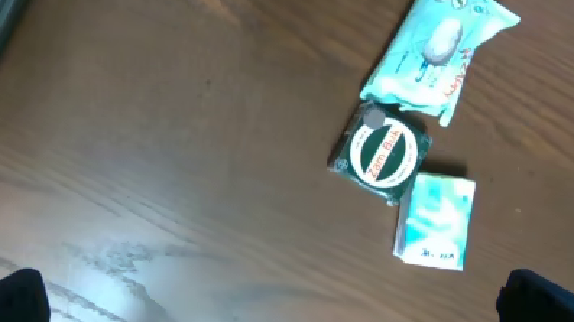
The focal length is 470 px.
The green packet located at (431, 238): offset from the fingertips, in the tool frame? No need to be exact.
Right by 13 centimeters, down by 17 centimeters and forward by 23 centimeters

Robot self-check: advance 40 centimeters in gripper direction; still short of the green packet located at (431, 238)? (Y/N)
N

